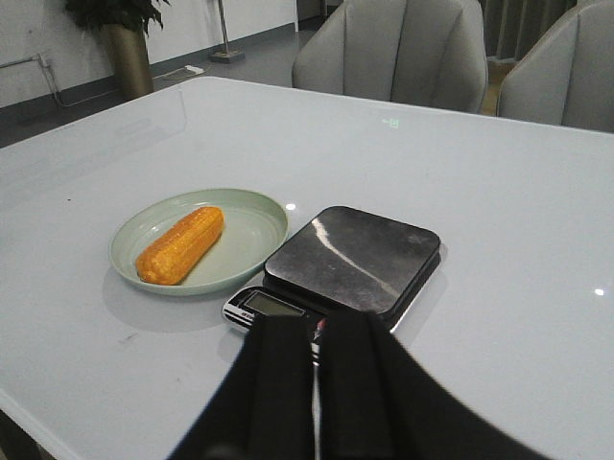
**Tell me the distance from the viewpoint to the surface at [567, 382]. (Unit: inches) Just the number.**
14.5

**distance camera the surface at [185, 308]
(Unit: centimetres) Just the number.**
46.6

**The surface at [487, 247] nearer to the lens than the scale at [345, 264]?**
no

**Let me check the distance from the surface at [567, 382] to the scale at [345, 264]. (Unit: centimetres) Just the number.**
20.0

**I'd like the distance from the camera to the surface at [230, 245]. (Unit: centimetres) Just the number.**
54.1

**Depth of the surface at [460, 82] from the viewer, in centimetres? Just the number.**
105.2

